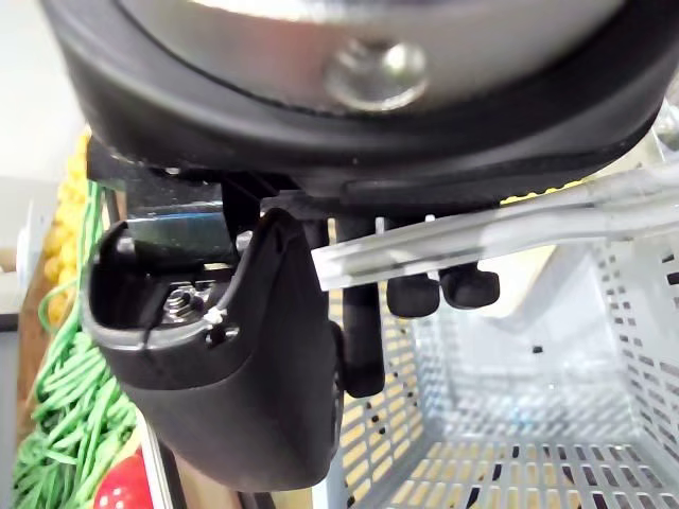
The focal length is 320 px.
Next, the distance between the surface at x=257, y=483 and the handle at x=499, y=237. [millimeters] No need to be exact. 86
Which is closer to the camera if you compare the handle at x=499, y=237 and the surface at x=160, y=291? surface at x=160, y=291
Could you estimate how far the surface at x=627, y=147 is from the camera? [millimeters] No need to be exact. 62
